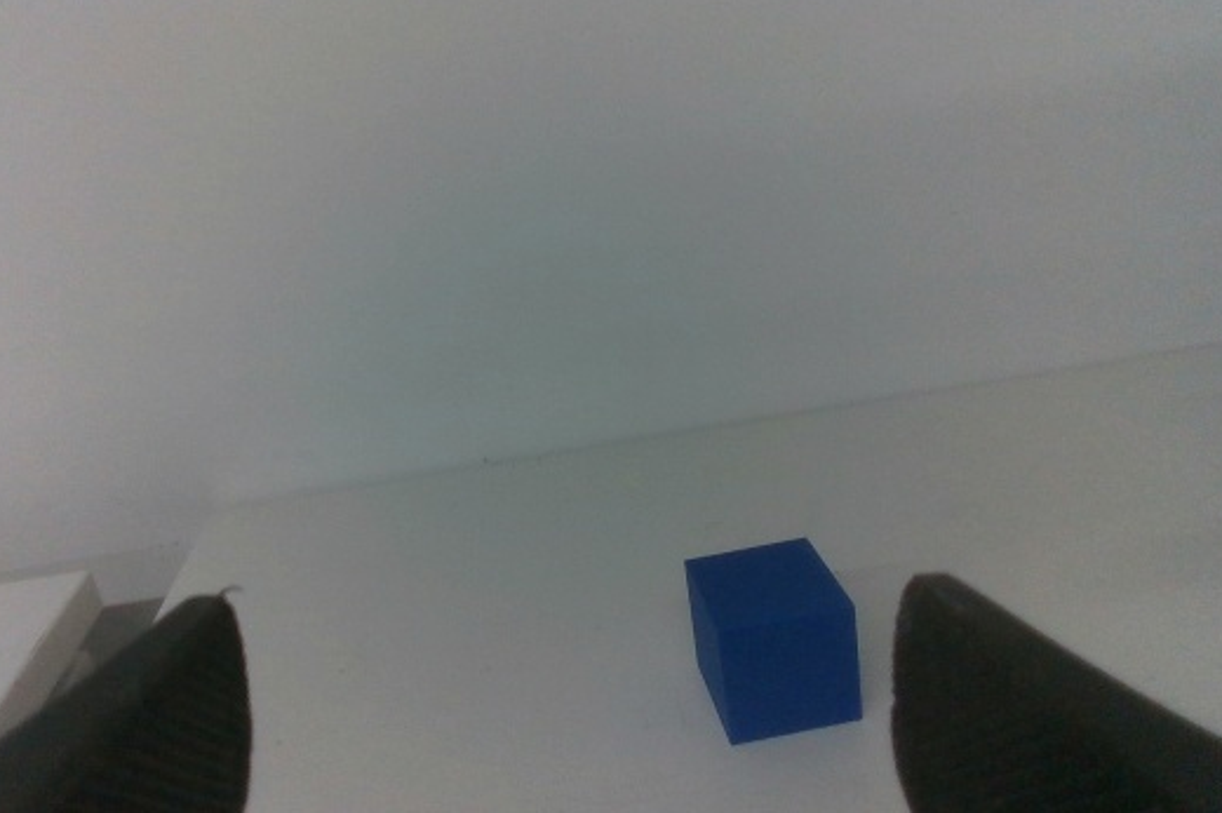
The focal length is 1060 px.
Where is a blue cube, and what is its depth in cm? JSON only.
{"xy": [774, 609], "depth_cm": 37.9}
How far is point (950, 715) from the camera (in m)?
0.104
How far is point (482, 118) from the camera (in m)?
0.578
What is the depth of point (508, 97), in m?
0.574
